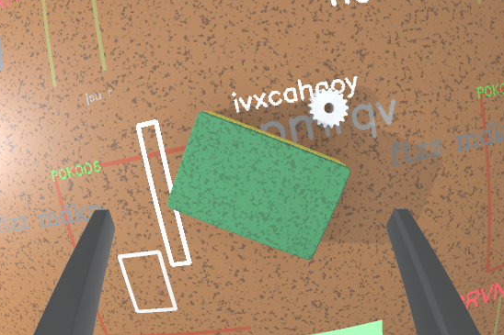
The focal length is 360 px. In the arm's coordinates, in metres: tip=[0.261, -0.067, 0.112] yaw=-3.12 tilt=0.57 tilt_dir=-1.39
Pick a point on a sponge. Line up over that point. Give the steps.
Sponge: pixel (257, 184)
Spot straight below the gripper: (259, 170)
Error right in the picture ≈ -0.001 m
Error up in the picture ≈ -0.009 m
Picture right, in the arm's axes = (cos(yaw), sin(yaw)) = (cos(-3.12), sin(-3.12)) = (-1.000, -0.022)
Picture up, in the arm's axes = (-sin(yaw), cos(yaw)) = (0.022, -1.000)
Move = error right × picture right + error up × picture up = -0.001 × (-1.000, -0.022) + (-0.009) × (0.022, -1.000) = (0.001, 0.009) m
Goal = tip + move = (0.261, -0.067) + (0.001, 0.009) = (0.262, -0.058) m
Distance to move = √(0.001² + 0.009²) = 0.009 m
Lined up already (within 0.02 m)? 0.009 < 0.02, so yes
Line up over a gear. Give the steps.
Gear: pixel (335, 107)
Spot straight below the gripper: (259, 170)
Error right in the picture ≈ 0.050 m
Error up in the picture ≈ 0.040 m
Picture right, in the arm's axes = (cos(yaw), sin(yaw)) = (cos(-3.12), sin(-3.12)) = (-1.000, -0.022)
Picture up, in the arm's axes = (-sin(yaw), cos(yaw)) = (0.022, -1.000)
Move = error right × picture right + error up × picture up = 0.050 × (-1.000, -0.022) + 0.040 × (0.022, -1.000) = (-0.049, -0.041) m
Goal = tip + move = (0.261, -0.067) + (-0.049, -0.041) = (0.212, -0.108) m
Distance to move = √((-0.049)² + (-0.041)²) = 0.064 m
Lined up already (within 0.02 m)? 0.064 ≥ 0.02, so no
